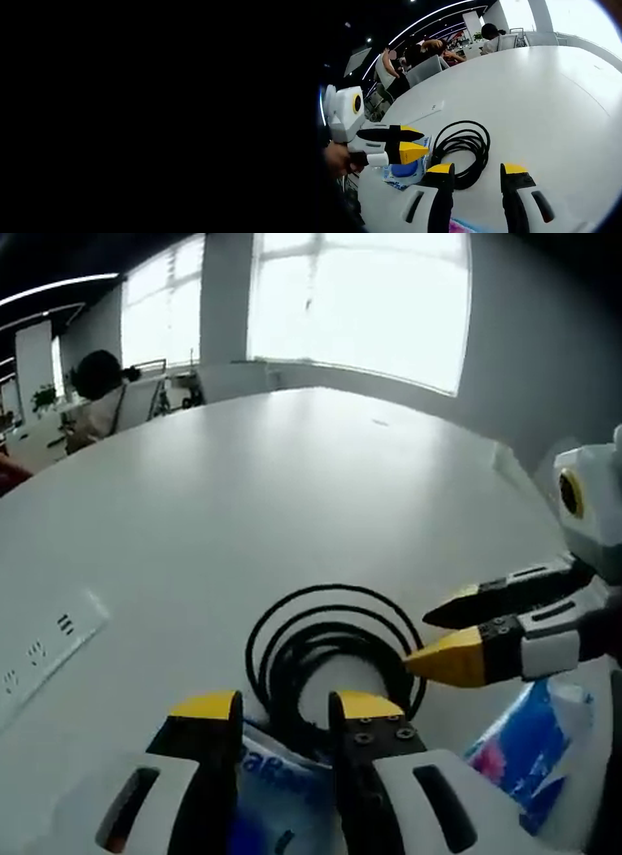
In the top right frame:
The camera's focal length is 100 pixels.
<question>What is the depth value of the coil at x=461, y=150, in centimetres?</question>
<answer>approximately 19.5 cm</answer>
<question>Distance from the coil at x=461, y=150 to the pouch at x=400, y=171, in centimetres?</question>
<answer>approximately 17.4 cm</answer>
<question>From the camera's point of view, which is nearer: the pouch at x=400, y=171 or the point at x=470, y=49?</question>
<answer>the pouch at x=400, y=171</answer>
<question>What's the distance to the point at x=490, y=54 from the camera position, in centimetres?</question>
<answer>approximately 73.5 cm</answer>
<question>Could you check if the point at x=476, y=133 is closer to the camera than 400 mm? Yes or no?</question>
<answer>yes</answer>
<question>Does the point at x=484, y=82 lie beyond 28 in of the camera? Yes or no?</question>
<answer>no</answer>
